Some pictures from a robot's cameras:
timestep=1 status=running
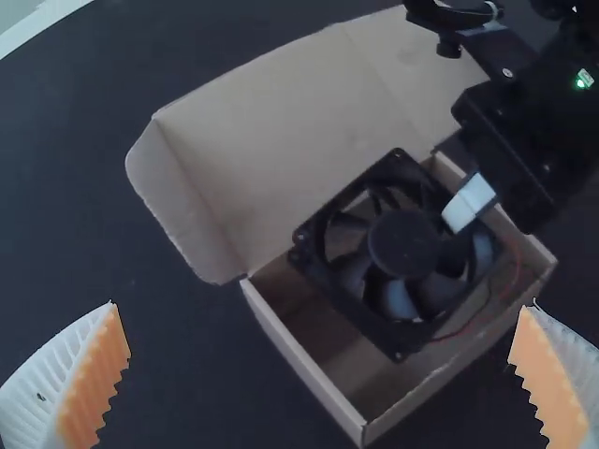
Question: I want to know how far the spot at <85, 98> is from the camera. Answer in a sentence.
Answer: The spot at <85, 98> appears at a camera distance of 0.595 meters.

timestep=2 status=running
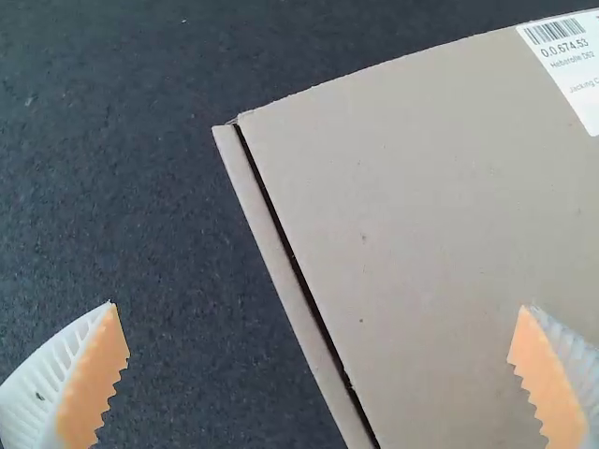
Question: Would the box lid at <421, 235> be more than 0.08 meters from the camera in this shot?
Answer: yes

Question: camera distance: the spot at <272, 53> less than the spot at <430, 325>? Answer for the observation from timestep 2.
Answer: no

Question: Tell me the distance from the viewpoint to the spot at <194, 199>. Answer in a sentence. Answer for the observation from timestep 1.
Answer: The picture puts the spot at <194, 199> at a depth of 0.313 meters.

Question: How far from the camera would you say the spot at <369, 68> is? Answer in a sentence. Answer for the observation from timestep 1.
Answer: The distance from the camera to the spot at <369, 68> is 0.371 meters.

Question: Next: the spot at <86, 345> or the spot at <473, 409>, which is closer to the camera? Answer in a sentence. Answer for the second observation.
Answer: The spot at <86, 345> and the spot at <473, 409> differ in depth, and the closer of them is the spot at <86, 345>.

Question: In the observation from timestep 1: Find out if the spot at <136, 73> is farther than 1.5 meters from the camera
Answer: no

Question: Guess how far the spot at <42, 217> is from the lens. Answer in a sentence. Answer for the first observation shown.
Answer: Along the camera's viewing axis, the spot at <42, 217> is 0.489 meters out.

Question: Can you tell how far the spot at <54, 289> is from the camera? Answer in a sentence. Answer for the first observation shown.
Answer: The camera is separated from the spot at <54, 289> by 0.438 meters.

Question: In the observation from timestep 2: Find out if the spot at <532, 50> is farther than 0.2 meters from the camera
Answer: no

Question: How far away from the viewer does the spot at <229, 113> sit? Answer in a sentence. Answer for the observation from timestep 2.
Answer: Along the camera's viewing axis, the spot at <229, 113> is 0.229 meters out.

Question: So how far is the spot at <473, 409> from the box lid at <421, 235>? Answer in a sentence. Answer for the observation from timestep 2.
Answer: The segment joining the spot at <473, 409> and the box lid at <421, 235> has a length of 0.050 meters.

